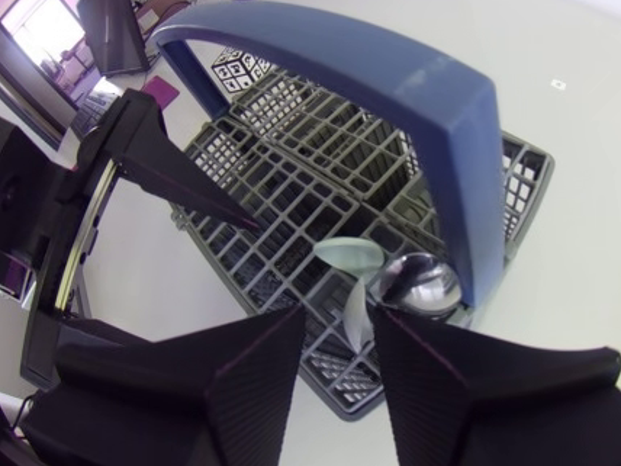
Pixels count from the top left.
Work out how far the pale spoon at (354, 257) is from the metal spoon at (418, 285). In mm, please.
Best guess: 26 mm.
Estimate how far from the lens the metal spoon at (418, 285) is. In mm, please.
Looks like 118 mm.
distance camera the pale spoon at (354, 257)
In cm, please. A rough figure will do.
I'd say 13 cm.
